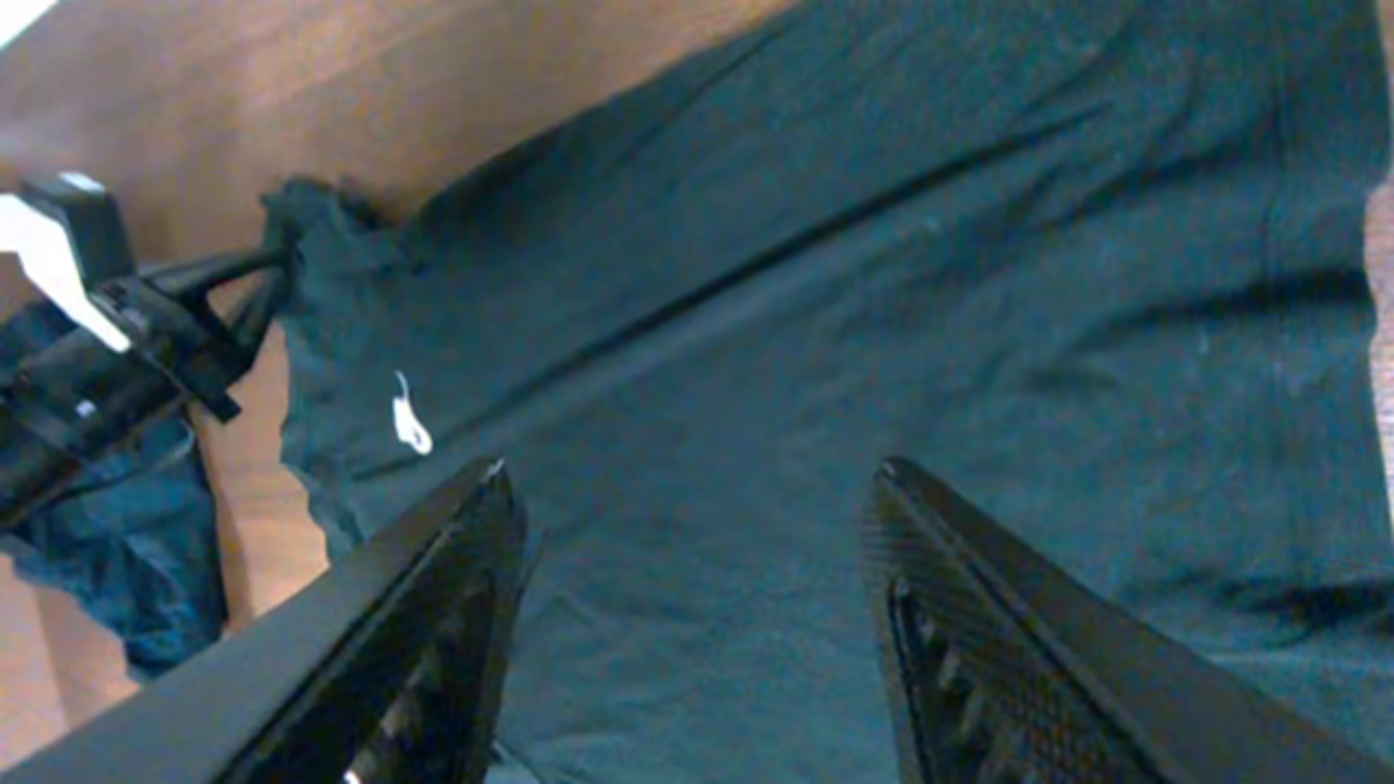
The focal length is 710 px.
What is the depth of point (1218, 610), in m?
0.237
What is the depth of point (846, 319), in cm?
28.9
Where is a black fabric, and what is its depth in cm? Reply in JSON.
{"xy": [950, 236], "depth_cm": 26.4}
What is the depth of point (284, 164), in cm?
47.3
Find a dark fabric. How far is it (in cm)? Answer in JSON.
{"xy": [118, 545], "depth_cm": 60.4}
